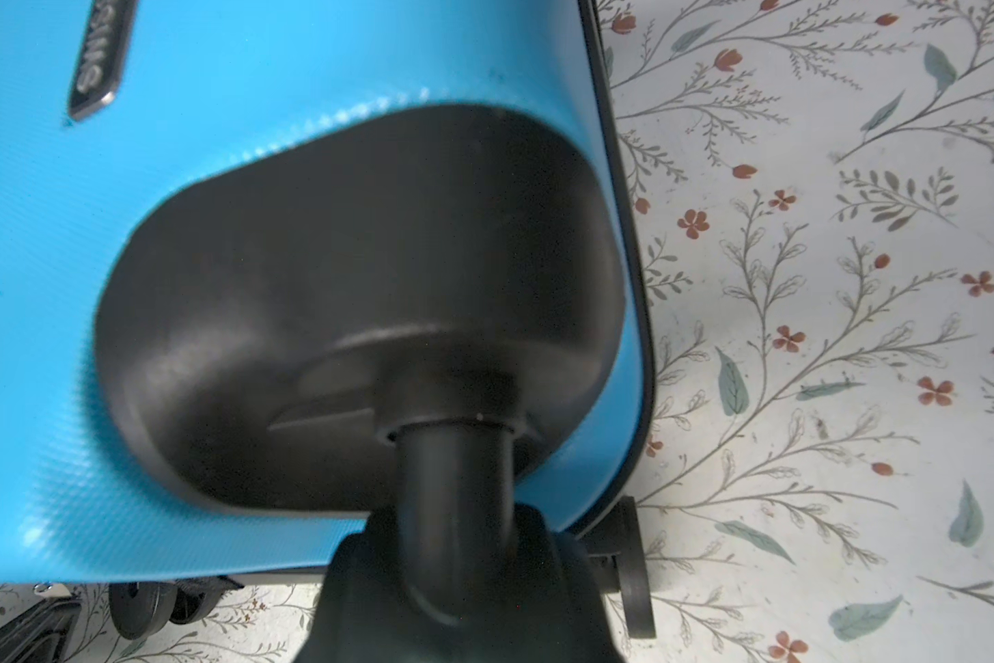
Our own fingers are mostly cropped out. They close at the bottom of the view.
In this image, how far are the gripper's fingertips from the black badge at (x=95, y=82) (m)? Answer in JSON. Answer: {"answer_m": 0.120}
